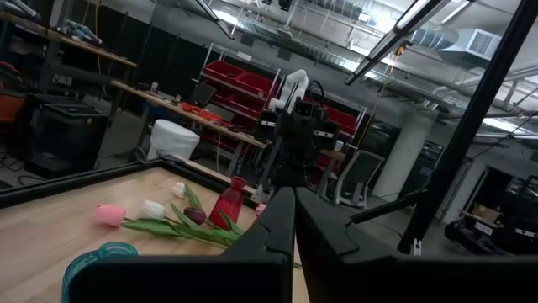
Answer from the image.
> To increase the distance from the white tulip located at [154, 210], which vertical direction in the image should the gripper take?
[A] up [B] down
A
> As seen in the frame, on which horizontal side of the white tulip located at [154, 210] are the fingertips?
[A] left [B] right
B
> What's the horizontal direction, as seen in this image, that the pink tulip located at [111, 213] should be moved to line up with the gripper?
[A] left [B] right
B
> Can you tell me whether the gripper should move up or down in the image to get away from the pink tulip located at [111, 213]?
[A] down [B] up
B
